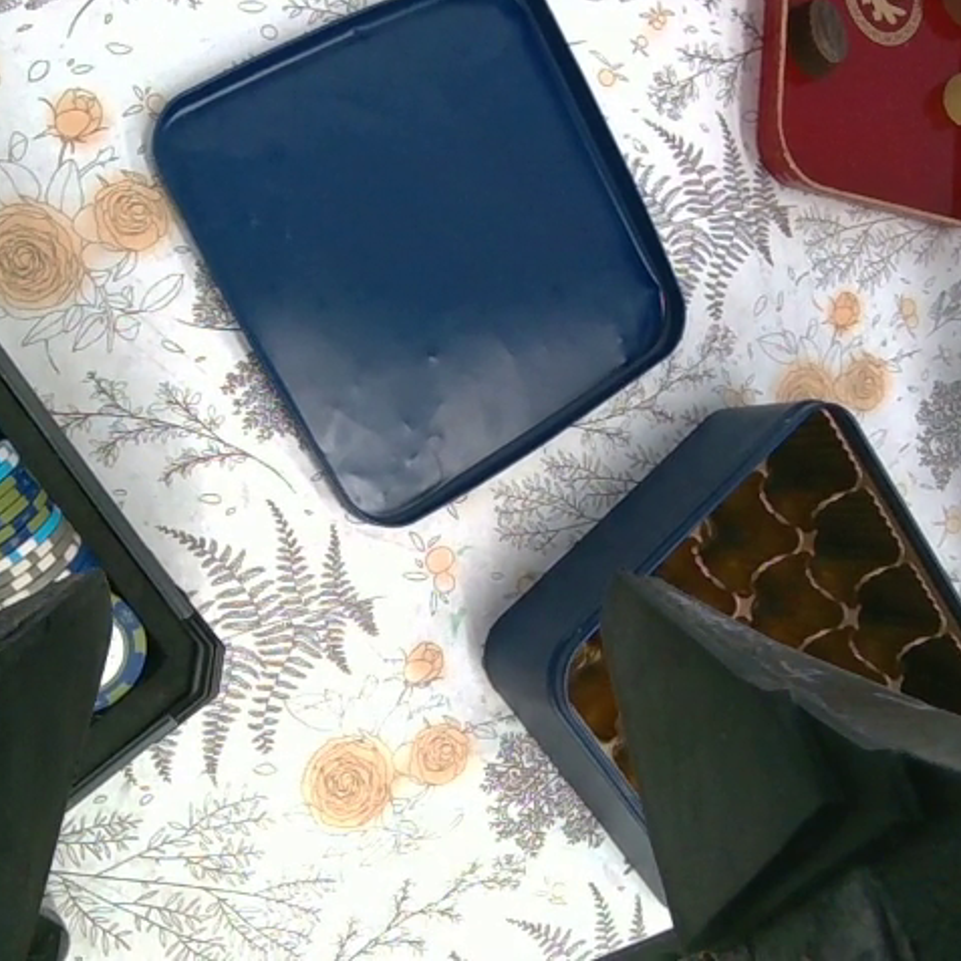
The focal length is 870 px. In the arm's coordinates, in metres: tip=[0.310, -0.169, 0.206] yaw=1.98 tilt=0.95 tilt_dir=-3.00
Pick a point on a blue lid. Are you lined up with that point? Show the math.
Blue lid: at (401, 186)
Where the gripper would land if lowered vertically: (189, 549)
Error right in the picture: about 0.085 m
Error up in the picture: about 0.149 m
Picture right, in the arm's axes = (cos(yaw), sin(yaw)) = (cos(1.98), sin(1.98)) = (-0.398, 0.917)
Picture up, in the arm's axes = (-sin(yaw), cos(yaw)) = (-0.917, -0.398)
Move = error right * picture right + error up * picture up = 0.085 * (-0.398, 0.917) + 0.149 * (-0.917, -0.398) = (-0.170, 0.019) m
Goal = tip + move = (0.310, -0.169) + (-0.170, 0.019) = (0.140, -0.150) m
Length of the move = sqrt((-0.170)^2 + 0.019^2) = 0.171 m
Lined up (within 0.02 m)? 0.171 >= 0.02, so no
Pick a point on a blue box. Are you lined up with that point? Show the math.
Blue box: at (768, 502)
Where the gripper would land if lowered vertically: (189, 549)
Error right in the picture: about 0.248 m
Error up in the picture: about 0.018 m
Picture right, in the arm's axes = (cos(yaw), sin(yaw)) = (cos(1.98), sin(1.98)) = (-0.398, 0.917)
Picture up, in the arm's axes = (-sin(yaw), cos(yaw)) = (-0.917, -0.398)
Move = error right * picture right + error up * picture up = 0.248 * (-0.398, 0.917) + 0.018 * (-0.917, -0.398) = (-0.115, 0.220) m
Goal = tip + move = (0.310, -0.169) + (-0.115, 0.220) = (0.195, 0.051) m
Length of the move = sqrt((-0.115)^2 + 0.220^2) = 0.248 m
Lined up (within 0.02 m)? 0.248 >= 0.02, so no
